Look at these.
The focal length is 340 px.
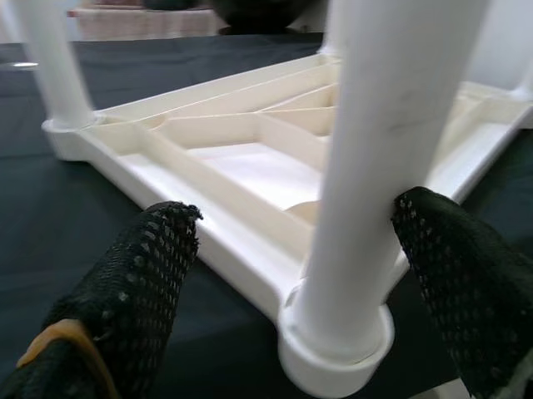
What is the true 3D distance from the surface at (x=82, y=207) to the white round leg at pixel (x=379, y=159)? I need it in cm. 25
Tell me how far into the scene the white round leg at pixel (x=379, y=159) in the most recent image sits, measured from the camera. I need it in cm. 10
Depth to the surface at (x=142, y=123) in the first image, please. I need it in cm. 31
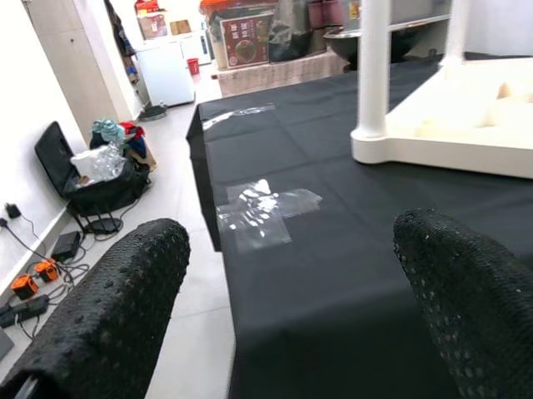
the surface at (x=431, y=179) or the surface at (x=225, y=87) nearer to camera surface at (x=431, y=179)
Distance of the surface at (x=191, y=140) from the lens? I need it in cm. 95
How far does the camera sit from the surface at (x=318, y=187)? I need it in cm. 41
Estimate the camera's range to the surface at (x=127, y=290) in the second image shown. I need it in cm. 7
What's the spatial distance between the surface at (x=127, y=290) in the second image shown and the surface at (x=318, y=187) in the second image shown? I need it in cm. 36
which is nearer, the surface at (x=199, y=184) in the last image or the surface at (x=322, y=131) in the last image surface at (x=322, y=131) in the last image
